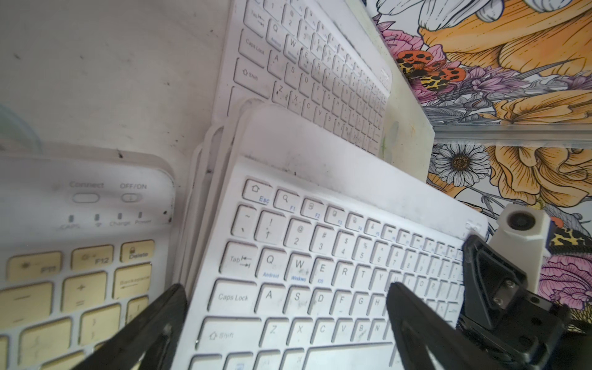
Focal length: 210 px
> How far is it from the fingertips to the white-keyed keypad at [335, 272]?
approx 4.5 centimeters
